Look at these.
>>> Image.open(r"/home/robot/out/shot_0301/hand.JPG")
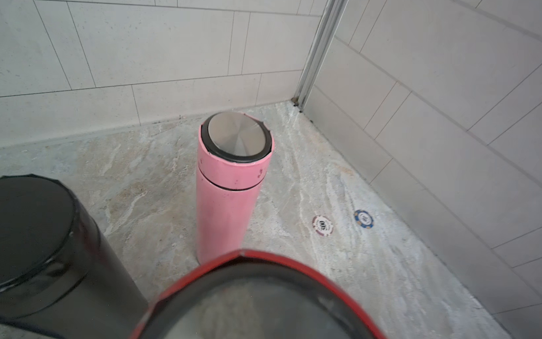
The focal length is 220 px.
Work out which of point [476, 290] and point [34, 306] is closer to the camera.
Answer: point [34, 306]
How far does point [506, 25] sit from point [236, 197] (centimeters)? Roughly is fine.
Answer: 47 cm
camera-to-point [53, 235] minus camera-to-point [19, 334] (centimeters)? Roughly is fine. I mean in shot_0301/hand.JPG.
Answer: -12 cm
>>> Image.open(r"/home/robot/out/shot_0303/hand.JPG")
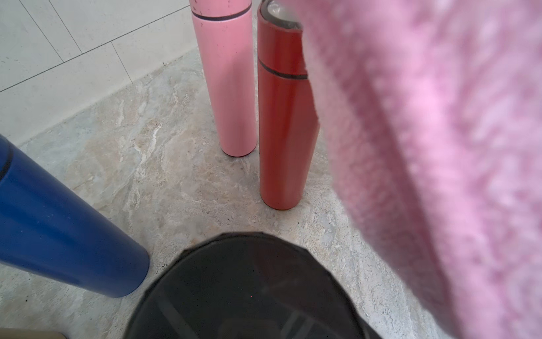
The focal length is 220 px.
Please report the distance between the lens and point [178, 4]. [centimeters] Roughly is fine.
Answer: 52 cm
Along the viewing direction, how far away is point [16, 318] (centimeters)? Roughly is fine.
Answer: 23 cm
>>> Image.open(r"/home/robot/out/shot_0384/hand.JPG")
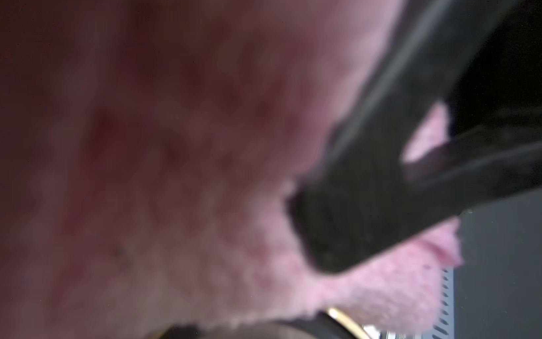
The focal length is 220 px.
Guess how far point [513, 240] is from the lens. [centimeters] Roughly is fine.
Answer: 37 cm
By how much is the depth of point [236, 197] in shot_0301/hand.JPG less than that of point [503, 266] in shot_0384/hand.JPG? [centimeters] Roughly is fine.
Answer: 15 cm
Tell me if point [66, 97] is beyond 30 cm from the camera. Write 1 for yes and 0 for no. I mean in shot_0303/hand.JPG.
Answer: 1
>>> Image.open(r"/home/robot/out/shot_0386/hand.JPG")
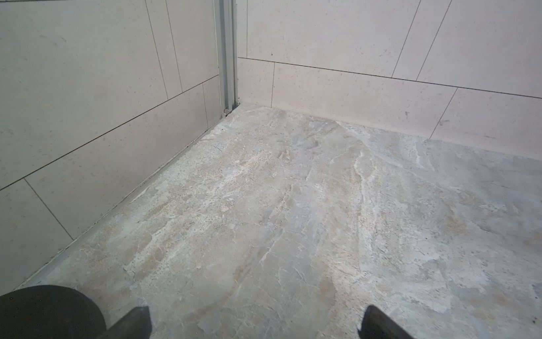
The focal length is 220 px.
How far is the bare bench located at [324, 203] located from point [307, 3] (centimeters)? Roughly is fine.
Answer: 33 cm
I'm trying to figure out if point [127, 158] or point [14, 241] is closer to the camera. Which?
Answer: point [14, 241]
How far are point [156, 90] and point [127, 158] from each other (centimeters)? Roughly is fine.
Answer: 10 cm
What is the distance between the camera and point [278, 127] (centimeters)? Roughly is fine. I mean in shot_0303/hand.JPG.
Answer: 21 cm
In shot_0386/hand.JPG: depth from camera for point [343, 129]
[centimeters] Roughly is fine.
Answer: 40 cm
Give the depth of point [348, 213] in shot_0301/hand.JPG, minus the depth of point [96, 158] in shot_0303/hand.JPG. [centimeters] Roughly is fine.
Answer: 9 cm
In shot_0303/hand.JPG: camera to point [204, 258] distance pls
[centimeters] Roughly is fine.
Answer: 7 cm
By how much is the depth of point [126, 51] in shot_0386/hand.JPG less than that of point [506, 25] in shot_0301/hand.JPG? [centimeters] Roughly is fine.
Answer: 11 cm
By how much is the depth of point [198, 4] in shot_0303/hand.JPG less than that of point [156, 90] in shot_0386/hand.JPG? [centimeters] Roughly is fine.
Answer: 9 cm
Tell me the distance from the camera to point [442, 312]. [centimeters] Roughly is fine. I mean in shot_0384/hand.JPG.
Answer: 29 cm
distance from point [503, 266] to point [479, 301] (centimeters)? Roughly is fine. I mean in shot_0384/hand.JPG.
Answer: 8 cm
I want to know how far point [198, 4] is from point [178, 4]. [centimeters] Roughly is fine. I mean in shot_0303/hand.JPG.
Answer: 39 cm
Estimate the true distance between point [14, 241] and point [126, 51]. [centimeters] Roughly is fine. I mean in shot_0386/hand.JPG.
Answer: 21 cm
